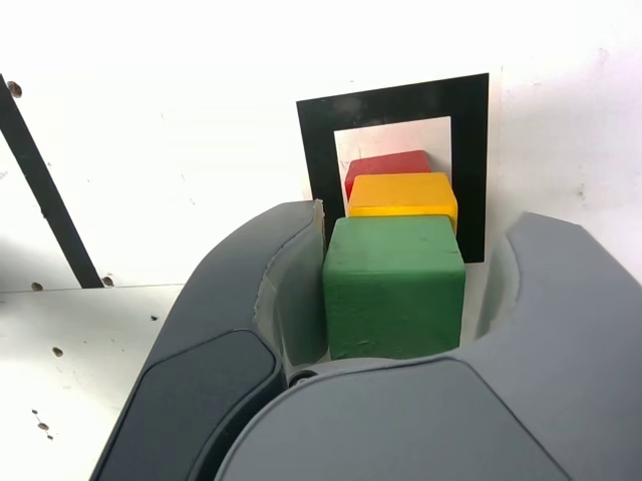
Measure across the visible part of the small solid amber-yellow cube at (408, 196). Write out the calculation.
True span ~ 4.3 cm
Edges: (352, 188), (457, 204)
Span in the image = sqrt((457 - 352)**2 + (204 - 188)**2) = 106 px
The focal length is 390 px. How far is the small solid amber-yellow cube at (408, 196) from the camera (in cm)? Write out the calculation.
Distance = focal length * true span / span in the image = 390 * 4.3 / 106 = 15.8 cm
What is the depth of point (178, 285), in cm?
27.9
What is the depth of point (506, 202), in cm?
21.6
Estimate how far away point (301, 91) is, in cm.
20.7
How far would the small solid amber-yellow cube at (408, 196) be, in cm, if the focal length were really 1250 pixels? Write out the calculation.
Distance = focal length * true span / span in the image = 1250 * 4.3 / 106 = 50.7 cm
